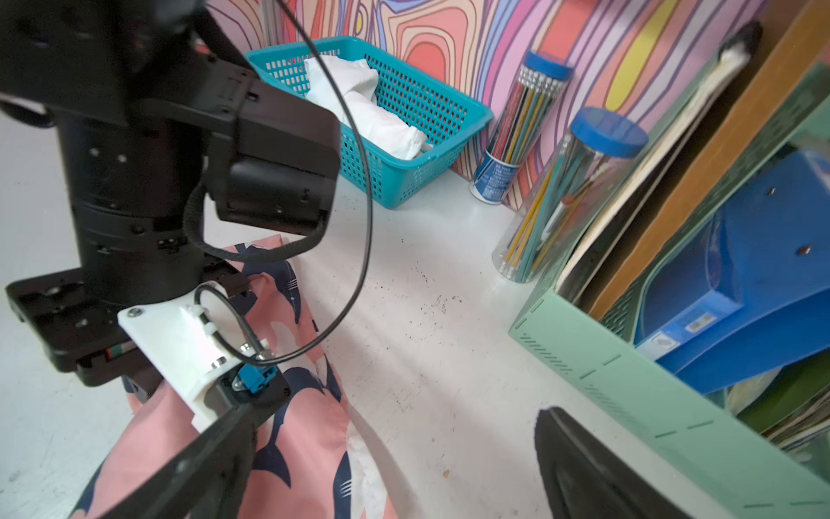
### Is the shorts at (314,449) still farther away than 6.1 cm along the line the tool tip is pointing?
Yes.

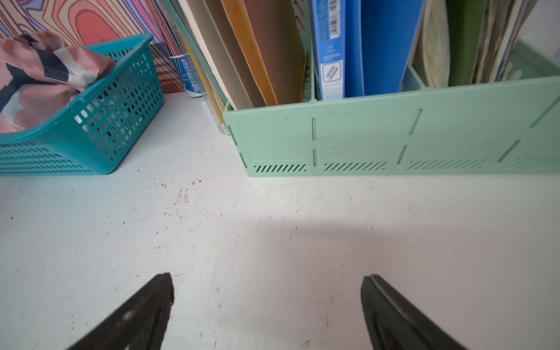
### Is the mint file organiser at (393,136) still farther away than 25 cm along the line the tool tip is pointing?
No.

